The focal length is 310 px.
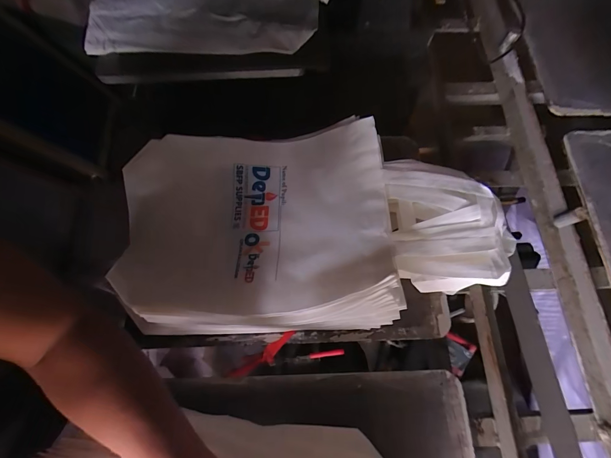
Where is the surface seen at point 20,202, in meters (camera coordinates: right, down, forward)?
(-1.117, -0.103, 1.201)

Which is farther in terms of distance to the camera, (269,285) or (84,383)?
(269,285)

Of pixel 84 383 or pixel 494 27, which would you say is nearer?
pixel 84 383

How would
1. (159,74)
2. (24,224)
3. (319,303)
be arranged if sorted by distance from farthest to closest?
(24,224) > (159,74) > (319,303)

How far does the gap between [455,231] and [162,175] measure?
494 millimetres

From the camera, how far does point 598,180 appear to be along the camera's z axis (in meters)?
0.621

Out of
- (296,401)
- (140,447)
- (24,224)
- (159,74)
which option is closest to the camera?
(140,447)

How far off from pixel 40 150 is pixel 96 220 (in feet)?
1.096

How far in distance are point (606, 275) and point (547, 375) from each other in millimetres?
226

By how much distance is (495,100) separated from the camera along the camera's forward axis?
0.735 meters

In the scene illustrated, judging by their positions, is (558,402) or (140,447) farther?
(558,402)

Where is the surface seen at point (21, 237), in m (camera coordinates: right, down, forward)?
(-1.121, 0.033, 1.208)

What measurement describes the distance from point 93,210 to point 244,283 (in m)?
1.221

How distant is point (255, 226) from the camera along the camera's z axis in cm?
53.0

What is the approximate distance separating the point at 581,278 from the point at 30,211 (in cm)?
173.9

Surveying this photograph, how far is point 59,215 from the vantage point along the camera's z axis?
1.278m

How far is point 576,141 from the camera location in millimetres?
662

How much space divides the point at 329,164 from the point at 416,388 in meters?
0.388

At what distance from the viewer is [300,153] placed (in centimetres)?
55.2

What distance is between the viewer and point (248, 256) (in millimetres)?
504

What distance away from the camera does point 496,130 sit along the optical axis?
0.695m

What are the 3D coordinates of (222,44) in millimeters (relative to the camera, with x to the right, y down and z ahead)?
(-147, -327, 543)

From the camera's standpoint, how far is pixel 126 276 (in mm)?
459
